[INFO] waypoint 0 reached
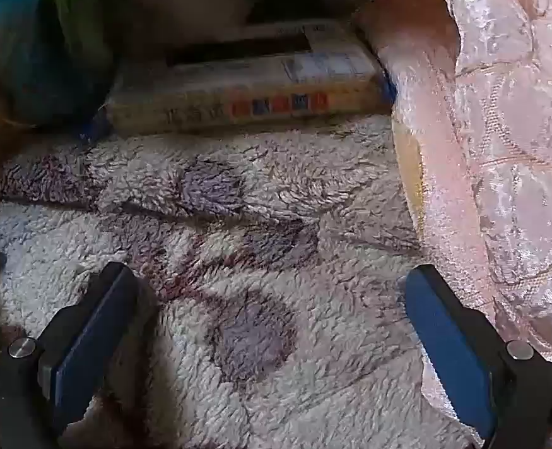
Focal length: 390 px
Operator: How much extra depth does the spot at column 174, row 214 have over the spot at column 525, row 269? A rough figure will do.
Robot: 0.04 m
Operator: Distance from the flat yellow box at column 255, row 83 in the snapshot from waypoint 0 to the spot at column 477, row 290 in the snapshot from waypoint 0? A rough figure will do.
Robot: 0.10 m
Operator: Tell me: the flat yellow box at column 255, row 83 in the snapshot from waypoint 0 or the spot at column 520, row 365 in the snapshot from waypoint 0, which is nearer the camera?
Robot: The spot at column 520, row 365 in the snapshot from waypoint 0
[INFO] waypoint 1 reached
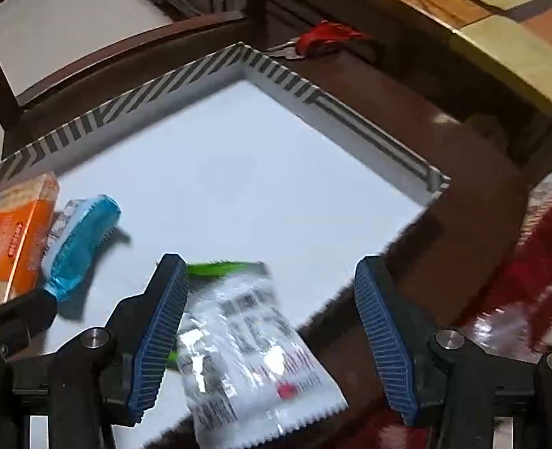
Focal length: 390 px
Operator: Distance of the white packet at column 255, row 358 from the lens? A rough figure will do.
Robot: 0.16 m
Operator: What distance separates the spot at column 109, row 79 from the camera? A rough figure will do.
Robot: 0.35 m
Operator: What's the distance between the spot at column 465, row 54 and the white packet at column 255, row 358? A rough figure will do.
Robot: 0.45 m
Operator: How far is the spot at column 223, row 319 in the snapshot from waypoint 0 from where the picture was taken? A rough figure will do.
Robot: 0.11 m
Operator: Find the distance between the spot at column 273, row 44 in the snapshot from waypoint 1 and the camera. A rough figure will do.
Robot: 0.40 m
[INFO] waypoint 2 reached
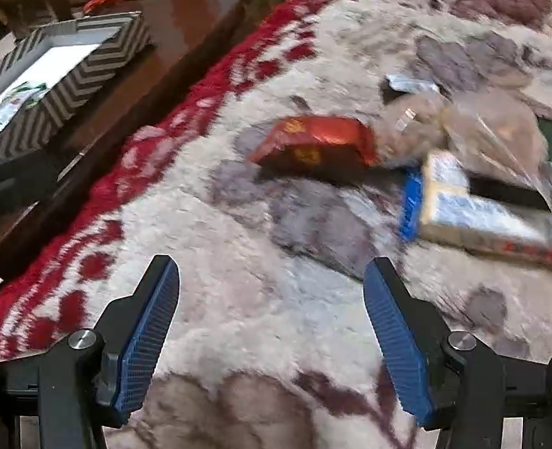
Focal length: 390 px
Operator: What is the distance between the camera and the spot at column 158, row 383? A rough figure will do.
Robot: 0.18 m
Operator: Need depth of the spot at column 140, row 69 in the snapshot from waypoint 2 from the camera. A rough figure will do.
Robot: 0.33 m
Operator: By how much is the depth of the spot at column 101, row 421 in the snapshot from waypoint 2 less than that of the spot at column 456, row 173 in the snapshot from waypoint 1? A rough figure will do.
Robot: 0.23 m
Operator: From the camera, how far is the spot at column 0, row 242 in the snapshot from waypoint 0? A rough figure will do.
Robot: 0.12 m
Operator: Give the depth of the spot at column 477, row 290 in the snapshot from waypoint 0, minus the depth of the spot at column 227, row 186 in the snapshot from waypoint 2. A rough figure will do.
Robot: -0.13 m
